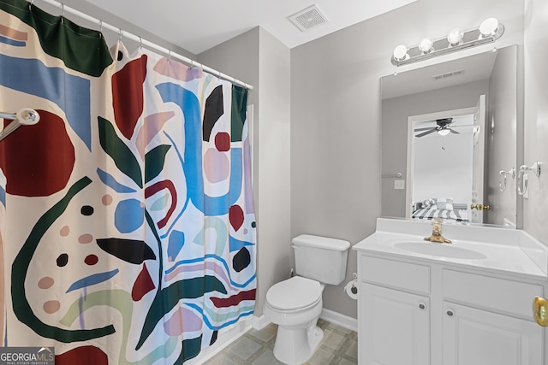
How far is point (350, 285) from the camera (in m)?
1.772
